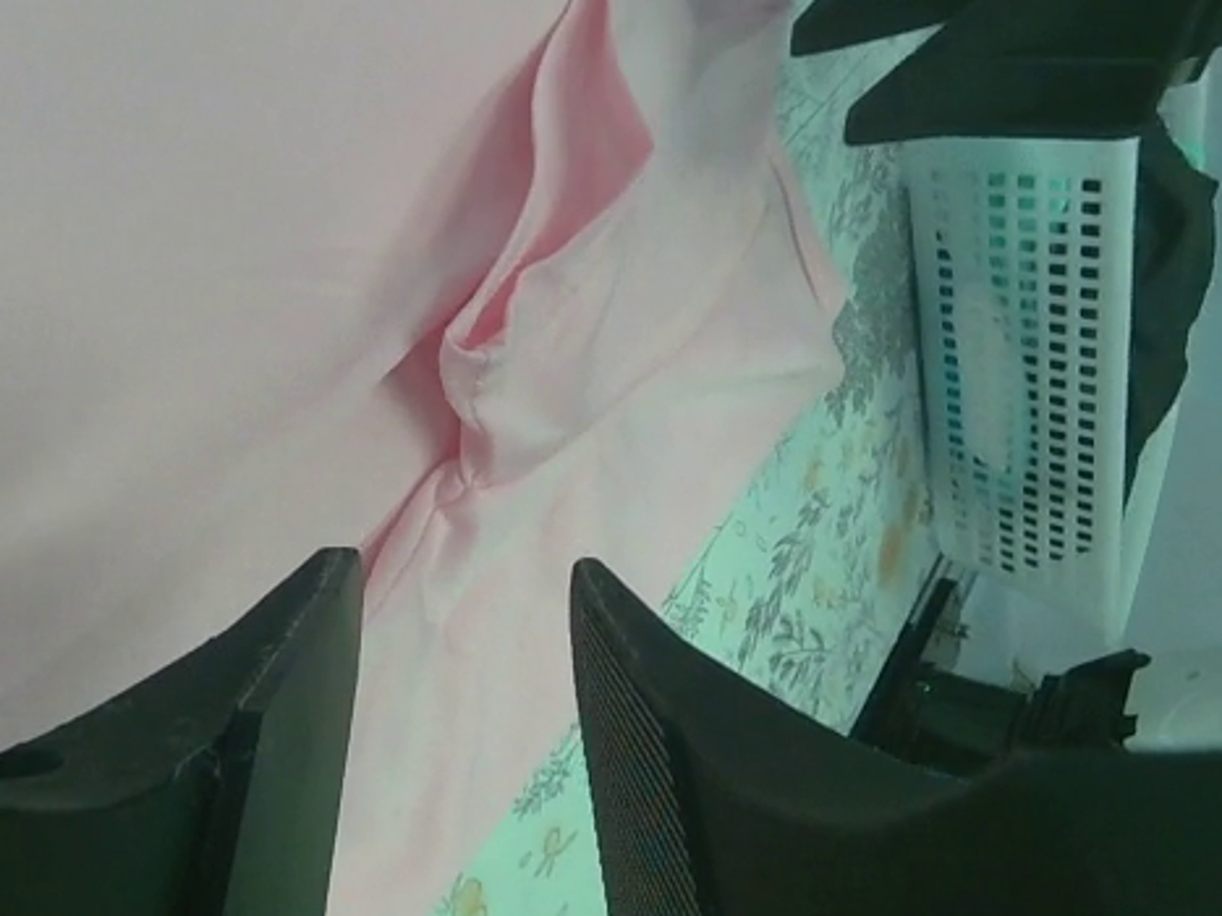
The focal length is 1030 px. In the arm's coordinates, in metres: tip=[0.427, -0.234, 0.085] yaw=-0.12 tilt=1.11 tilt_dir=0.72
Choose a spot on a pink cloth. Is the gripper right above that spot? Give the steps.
Pink cloth: pixel (129, 252)
Where the gripper would land: (144, 511)
Error right in the picture: about -0.002 m
Error up in the picture: about 0.048 m
Picture right, in the arm's axes = (cos(yaw), sin(yaw)) = (cos(-0.12), sin(-0.12)) = (0.993, -0.120)
Picture up, in the arm's axes = (-sin(yaw), cos(yaw)) = (0.120, 0.993)
Move = error right * picture right + error up * picture up = -0.002 * (0.993, -0.120) + 0.048 * (0.120, 0.993) = (0.004, 0.048) m
New position = tip + move = (0.427, -0.234) + (0.004, 0.048) = (0.431, -0.186) m
Length of the move = sqrt(0.004^2 + 0.048^2) = 0.048 m
Lined up (within 0.02 m)? 0.048 >= 0.02, so no
